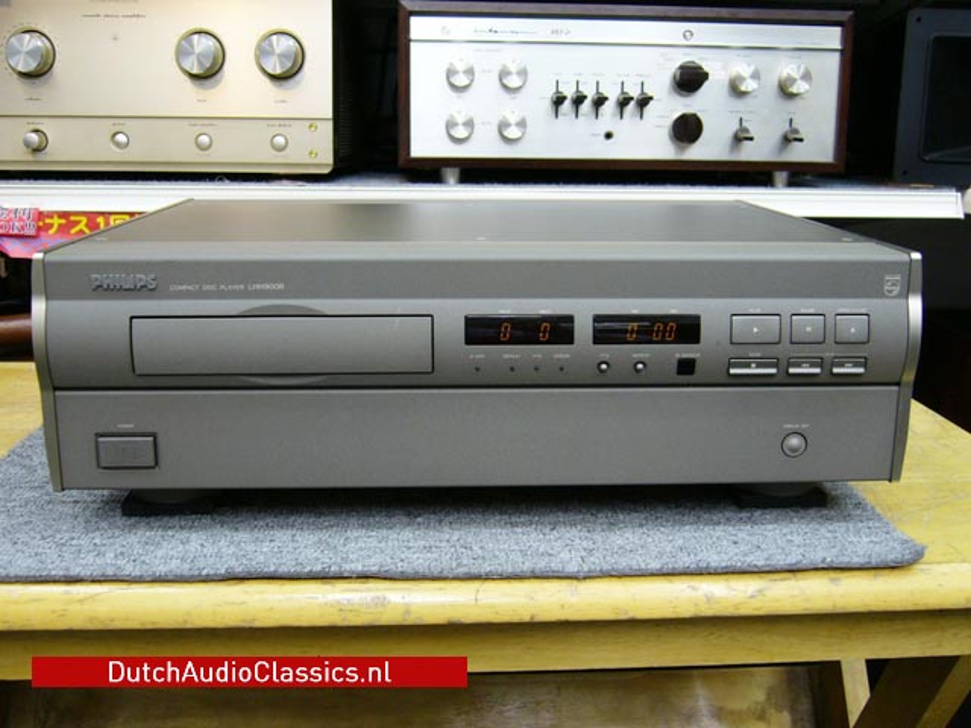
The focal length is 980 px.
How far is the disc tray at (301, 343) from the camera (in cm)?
52.2
